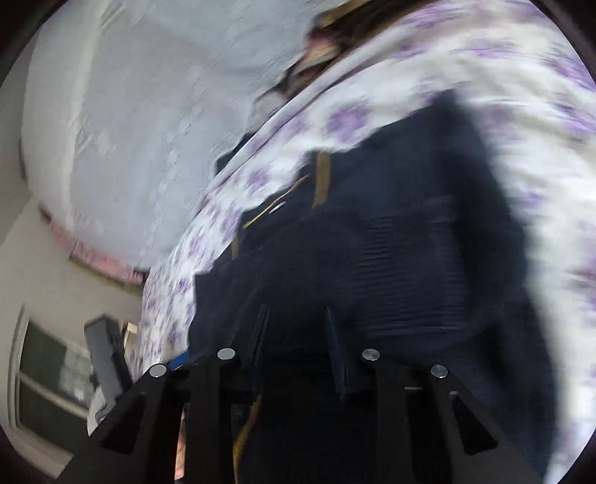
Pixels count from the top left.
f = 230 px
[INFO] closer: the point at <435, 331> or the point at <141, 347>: The point at <435, 331>
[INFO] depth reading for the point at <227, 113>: 454 mm
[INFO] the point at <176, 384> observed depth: 66 mm
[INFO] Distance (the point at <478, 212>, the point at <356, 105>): 164 mm
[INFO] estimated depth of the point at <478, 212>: 81 mm
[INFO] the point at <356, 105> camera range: 184 mm
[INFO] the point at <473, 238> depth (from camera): 80 mm
